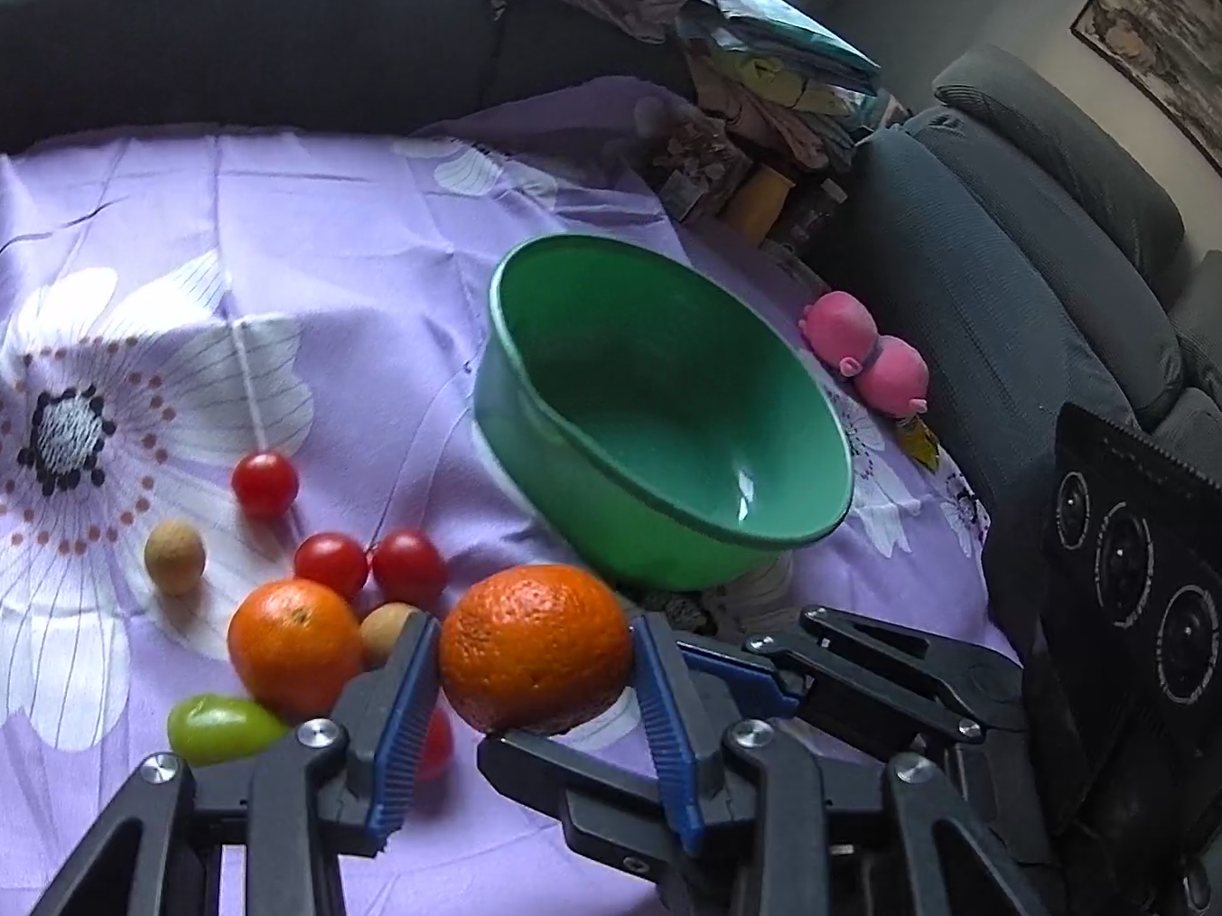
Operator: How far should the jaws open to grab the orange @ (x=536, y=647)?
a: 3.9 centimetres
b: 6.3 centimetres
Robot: a
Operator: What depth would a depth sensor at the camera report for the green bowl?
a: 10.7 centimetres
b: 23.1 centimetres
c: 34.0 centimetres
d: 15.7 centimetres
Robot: c
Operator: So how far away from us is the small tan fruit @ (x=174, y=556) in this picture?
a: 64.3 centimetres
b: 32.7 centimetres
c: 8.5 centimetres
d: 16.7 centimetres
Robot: d
